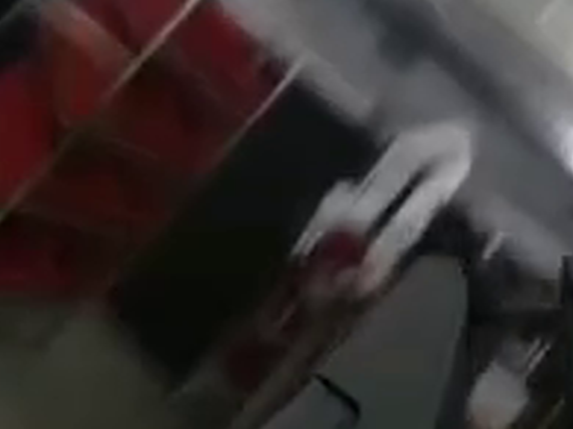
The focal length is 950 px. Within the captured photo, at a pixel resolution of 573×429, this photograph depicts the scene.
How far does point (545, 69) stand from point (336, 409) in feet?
14.839

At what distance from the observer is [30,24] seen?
128.96 inches

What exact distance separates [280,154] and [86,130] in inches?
50.17

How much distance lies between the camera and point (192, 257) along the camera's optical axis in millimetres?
4329

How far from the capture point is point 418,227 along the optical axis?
2931mm

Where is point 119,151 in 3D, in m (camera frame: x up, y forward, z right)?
(0.234, 3.541, -0.588)

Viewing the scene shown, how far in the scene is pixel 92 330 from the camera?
4.288m

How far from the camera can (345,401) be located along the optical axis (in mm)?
73

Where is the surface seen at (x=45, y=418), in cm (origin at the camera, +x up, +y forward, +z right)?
(-71.0, 357.3, -82.8)

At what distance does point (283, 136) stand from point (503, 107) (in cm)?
106.0

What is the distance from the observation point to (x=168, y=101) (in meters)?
3.608

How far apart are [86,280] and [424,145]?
5.563ft

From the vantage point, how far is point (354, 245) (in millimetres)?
3108

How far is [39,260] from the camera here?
3.646 metres

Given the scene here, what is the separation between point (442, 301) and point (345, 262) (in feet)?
9.999

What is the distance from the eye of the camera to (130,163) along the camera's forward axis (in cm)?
371.8

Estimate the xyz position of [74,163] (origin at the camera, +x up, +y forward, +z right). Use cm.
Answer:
(18.2, 336.5, -70.3)
